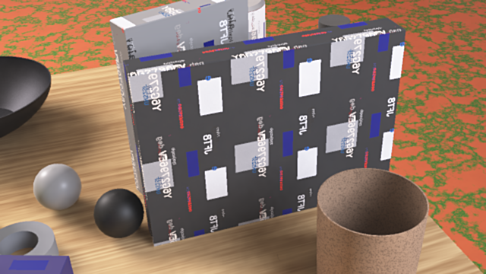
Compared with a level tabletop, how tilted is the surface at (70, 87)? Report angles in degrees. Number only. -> 0
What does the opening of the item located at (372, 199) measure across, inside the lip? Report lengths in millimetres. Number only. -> 75
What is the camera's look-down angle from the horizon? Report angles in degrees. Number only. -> 32
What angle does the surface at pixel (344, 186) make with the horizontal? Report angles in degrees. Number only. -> 89
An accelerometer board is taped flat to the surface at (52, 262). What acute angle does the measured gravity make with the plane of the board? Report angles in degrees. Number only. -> 90
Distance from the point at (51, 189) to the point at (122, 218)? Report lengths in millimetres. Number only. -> 81
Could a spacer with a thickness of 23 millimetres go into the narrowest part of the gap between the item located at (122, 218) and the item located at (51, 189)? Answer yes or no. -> Yes.
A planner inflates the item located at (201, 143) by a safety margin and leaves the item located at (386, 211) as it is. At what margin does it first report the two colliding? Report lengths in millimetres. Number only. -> 60
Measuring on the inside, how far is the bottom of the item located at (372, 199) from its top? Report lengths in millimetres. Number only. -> 79
